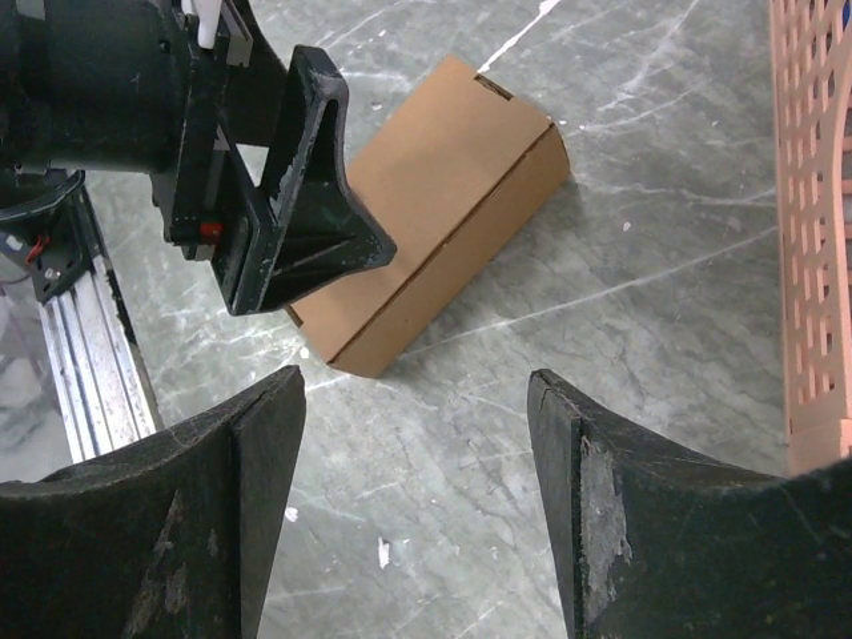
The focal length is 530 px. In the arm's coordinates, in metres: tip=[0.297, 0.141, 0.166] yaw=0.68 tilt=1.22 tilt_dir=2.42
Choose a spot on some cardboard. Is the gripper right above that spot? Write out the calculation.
Cardboard: at (462, 165)
Going straight down, the gripper lands at: (547, 424)
Error right in the image ≈ -0.027 m
Error up in the image ≈ 0.137 m
Image right, in the arm's axes = (cos(yaw), sin(yaw)) = (cos(0.68), sin(0.68)) = (0.778, 0.629)
Image up, in the arm's axes = (-sin(yaw), cos(yaw)) = (-0.629, 0.778)
Move = error right × image right + error up × image up = -0.027 × (0.778, 0.629) + 0.137 × (-0.629, 0.778) = (-0.107, 0.090) m
New position = tip + move = (0.297, 0.141) + (-0.107, 0.090) = (0.190, 0.231) m
Distance to move = √((-0.107)² + 0.090²) = 0.140 m
Lined up (within 0.02 m)? 0.140 ≥ 0.02, so no
